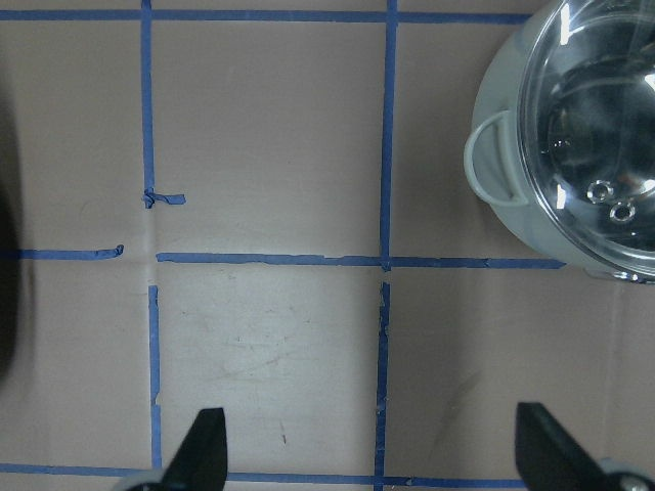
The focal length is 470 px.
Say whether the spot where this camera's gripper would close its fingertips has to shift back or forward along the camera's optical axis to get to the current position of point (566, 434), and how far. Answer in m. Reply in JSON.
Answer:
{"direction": "back", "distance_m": 0.037}

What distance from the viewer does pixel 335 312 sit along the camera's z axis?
19.21 inches

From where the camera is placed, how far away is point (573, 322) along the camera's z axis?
19.02 inches

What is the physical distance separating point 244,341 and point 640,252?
364mm

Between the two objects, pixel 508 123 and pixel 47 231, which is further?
pixel 47 231

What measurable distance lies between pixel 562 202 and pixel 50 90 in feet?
1.573

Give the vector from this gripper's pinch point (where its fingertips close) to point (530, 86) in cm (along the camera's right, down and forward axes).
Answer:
(12.9, -17.0, 17.4)

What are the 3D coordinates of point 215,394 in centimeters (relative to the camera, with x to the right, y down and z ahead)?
(-12.3, 15.9, 50.1)

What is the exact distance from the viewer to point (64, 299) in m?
0.492

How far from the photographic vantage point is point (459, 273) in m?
0.481

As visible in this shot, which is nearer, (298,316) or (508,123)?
(508,123)

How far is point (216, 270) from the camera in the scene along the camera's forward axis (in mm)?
486

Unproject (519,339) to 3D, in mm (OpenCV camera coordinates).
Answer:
(193, 97, 487)

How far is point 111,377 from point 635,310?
1.798ft

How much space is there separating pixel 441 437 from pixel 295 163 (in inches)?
12.78

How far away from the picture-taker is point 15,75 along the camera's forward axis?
18.39 inches

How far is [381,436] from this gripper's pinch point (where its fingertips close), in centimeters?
37.3

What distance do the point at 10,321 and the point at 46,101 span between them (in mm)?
232

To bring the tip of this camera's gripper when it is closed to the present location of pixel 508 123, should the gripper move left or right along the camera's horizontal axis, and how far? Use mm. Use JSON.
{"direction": "right", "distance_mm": 117}

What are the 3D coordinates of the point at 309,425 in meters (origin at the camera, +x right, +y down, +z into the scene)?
(-0.024, 0.191, 0.502)

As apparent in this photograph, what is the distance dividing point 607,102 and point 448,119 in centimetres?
13.6

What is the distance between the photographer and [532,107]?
33.6 centimetres

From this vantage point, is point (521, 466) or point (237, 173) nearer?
point (521, 466)

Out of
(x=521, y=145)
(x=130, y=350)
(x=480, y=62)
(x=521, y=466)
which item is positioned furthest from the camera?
(x=130, y=350)

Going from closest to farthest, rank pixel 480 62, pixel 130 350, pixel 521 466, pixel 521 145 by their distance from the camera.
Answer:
pixel 521 466 < pixel 521 145 < pixel 480 62 < pixel 130 350

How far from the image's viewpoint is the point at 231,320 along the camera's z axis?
1.612 ft

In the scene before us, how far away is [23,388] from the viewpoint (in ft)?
1.655
